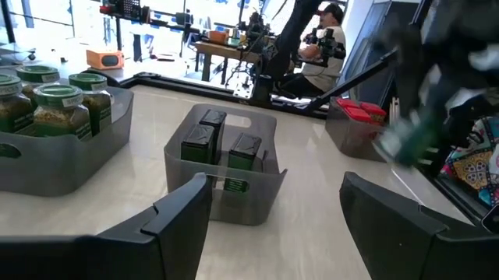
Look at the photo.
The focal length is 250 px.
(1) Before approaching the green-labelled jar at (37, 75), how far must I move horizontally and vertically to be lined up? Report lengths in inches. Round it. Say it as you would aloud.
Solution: left thirteen inches, up one inch
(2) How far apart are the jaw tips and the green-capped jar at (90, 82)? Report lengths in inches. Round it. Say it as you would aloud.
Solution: seventeen inches
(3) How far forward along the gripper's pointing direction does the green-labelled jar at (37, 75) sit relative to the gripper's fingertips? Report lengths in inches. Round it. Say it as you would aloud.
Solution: eleven inches
